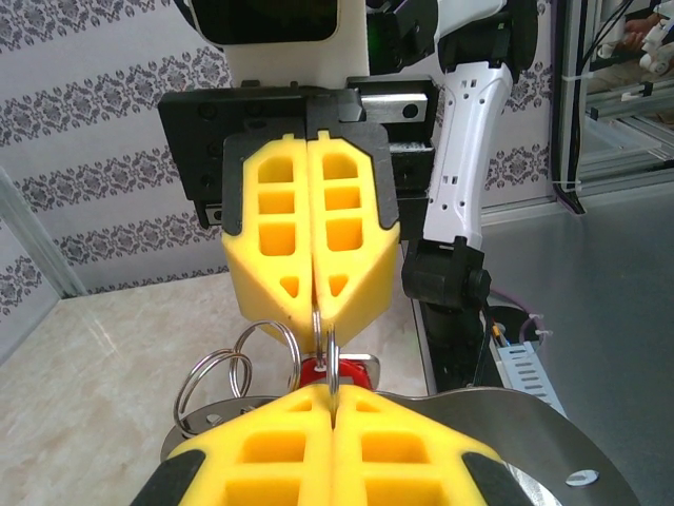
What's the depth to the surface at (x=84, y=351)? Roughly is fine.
Somewhere near 68cm.
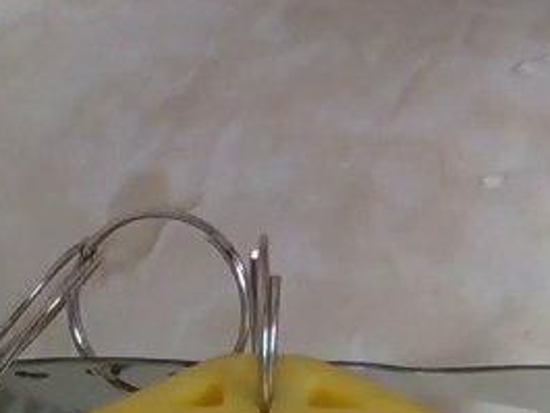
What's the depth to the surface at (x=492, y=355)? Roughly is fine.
Somewhere near 27cm.
